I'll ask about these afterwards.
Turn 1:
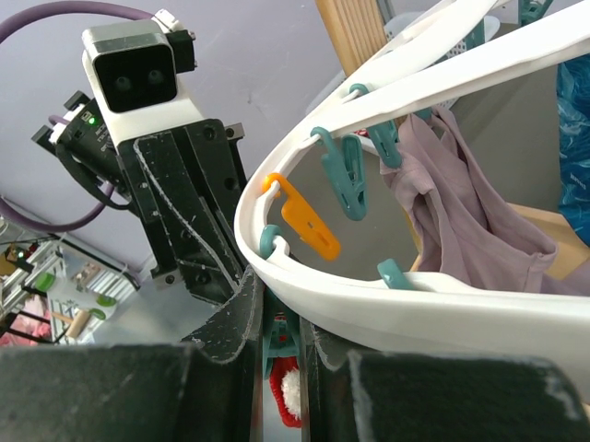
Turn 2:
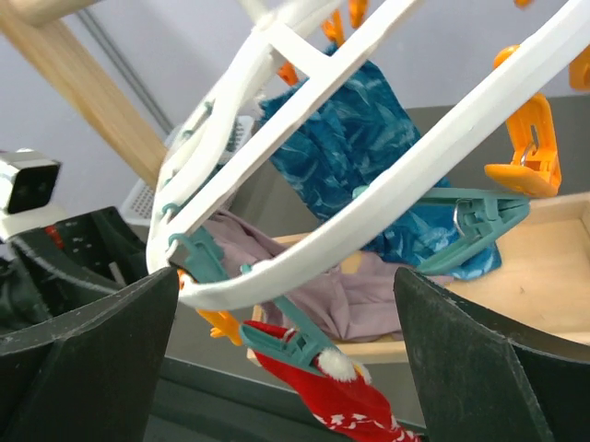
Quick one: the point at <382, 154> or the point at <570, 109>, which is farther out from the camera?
the point at <570, 109>
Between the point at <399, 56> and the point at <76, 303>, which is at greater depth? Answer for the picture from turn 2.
the point at <399, 56>
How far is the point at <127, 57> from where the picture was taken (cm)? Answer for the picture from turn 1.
18.6 cm
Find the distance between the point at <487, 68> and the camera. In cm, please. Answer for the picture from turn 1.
14.8 cm
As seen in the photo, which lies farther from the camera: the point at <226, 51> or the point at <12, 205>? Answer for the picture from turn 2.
the point at <226, 51>
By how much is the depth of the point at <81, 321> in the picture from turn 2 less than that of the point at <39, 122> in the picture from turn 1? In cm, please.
63.9 cm
